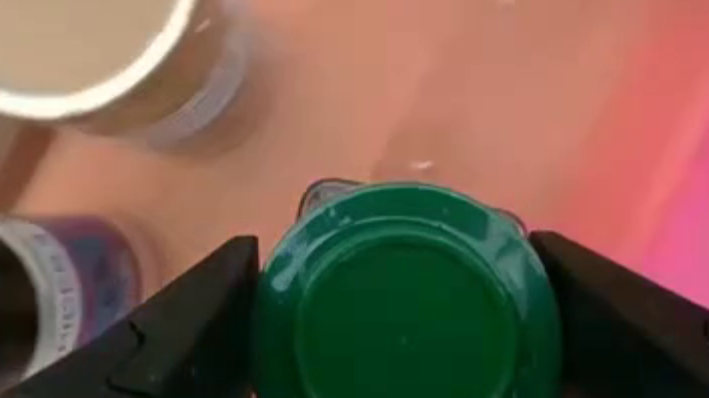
Question: How far is the green-lidded jar at 405,333 from where the picture was taken? I need it in centimeters. Return JSON.
Answer: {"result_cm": 8.6}

Question: How far is the spot at 455,25 from where the picture was taken? I need it in centimeters. Return JSON.
Answer: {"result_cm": 22.6}

Question: How far is the spot at 413,7 from where the picture was taken? I need it in centimeters. Return JSON.
Answer: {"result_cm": 22.6}

